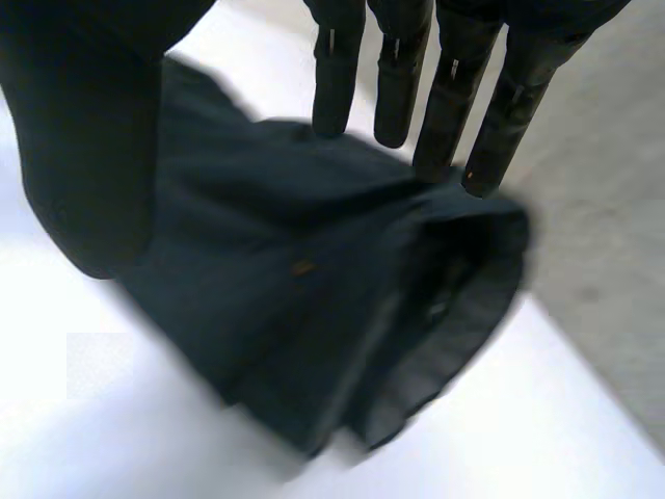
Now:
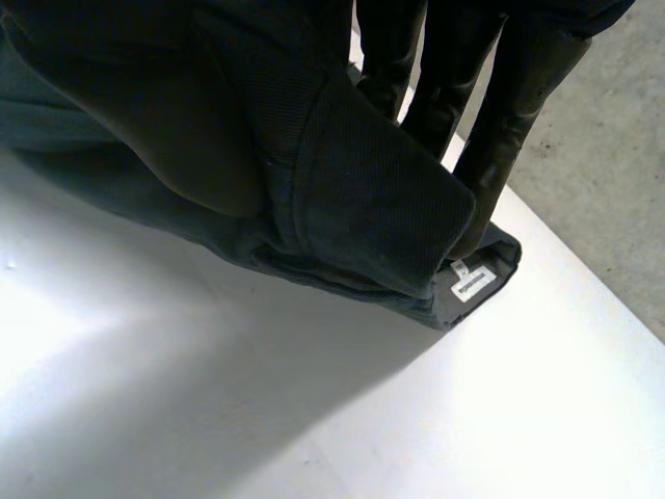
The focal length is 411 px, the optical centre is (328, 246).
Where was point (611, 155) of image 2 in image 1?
[659, 312]
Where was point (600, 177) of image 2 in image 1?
[646, 331]
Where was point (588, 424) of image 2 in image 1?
out of view
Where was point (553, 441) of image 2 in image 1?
out of view
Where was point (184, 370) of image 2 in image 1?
out of view
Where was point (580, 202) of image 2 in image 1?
[625, 352]
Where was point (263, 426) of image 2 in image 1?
out of view
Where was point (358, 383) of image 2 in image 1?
out of view
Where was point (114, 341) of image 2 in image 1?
[196, 478]
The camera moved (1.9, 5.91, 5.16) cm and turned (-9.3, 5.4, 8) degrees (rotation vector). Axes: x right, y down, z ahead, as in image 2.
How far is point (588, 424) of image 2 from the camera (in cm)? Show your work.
In image 1: out of view, so can't triangulate
Depth: about 33.6 cm
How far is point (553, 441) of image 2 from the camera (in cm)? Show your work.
In image 1: out of view, so can't triangulate
Depth: about 30.0 cm
